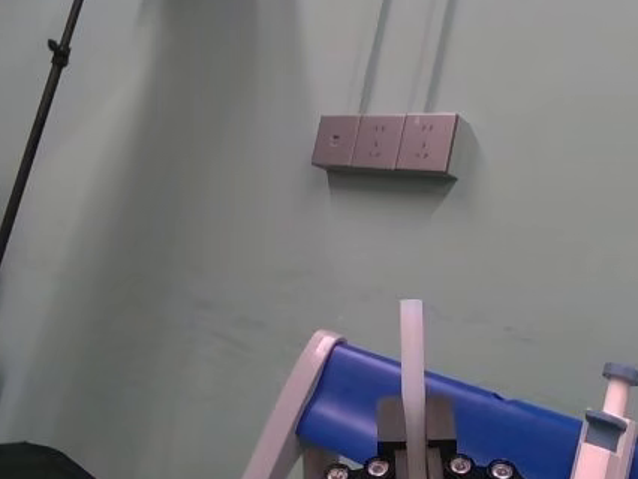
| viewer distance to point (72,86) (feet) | 6 |
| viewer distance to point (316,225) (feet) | 3 |
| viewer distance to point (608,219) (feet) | 2 |
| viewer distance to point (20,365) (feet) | 5 |
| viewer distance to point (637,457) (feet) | 1 |
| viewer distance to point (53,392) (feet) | 5 |
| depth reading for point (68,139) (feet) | 6 |
